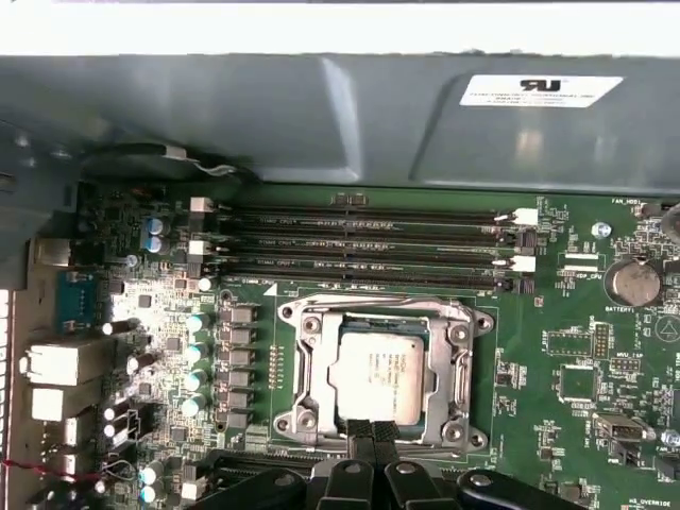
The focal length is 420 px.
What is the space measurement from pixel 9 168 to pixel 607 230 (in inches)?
9.68

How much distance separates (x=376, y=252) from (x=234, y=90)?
0.112 metres

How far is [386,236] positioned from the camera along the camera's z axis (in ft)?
0.663

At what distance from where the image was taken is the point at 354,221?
204 millimetres

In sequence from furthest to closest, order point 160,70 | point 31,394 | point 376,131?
point 31,394, point 376,131, point 160,70

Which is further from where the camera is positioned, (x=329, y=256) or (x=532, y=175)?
(x=329, y=256)

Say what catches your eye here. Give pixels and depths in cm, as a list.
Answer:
- thin silvery cpu cover [307,367]: 20.1 cm

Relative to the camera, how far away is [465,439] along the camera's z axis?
7.66 inches

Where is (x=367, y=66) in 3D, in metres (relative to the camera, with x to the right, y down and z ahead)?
(0.006, -0.040, 0.085)

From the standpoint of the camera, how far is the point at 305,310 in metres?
0.203

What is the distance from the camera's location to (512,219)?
188mm

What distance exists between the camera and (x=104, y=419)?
0.215m

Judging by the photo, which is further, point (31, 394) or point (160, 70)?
point (31, 394)

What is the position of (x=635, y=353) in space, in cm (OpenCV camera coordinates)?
(13.8, 4.3, 19.4)

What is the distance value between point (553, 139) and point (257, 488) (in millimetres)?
124

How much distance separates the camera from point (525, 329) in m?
0.198

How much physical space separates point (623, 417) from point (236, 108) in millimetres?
209

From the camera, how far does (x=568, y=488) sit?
195mm
